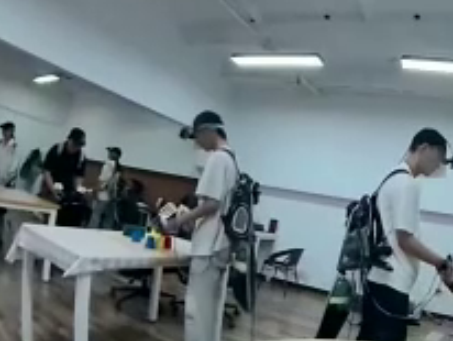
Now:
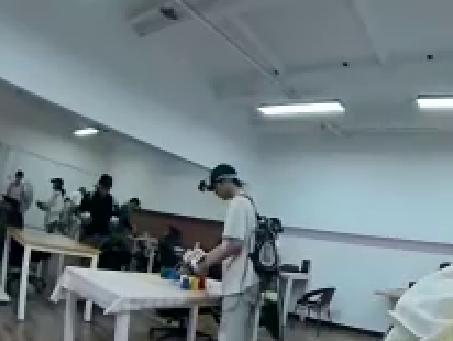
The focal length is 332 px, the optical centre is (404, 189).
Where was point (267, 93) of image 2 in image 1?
[241, 42]
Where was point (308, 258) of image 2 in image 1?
[276, 217]
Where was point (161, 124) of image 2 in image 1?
[126, 70]
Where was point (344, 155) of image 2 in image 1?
[317, 112]
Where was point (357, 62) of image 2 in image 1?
[340, 16]
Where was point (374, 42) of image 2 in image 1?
out of view
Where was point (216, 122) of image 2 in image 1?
[185, 70]
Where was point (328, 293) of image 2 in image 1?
[296, 254]
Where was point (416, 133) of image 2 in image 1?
[394, 95]
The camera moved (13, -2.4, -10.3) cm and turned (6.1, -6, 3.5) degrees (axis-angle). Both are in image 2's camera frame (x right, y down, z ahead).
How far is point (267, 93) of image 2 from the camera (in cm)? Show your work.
Same point in image 1: (241, 42)
Lens distortion: too large to triangulate
Depth by eye ≈ 558.8 cm
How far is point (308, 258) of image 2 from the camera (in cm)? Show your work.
Same point in image 1: (276, 217)
Lens distortion: too large to triangulate
Depth by eye ≈ 621.1 cm
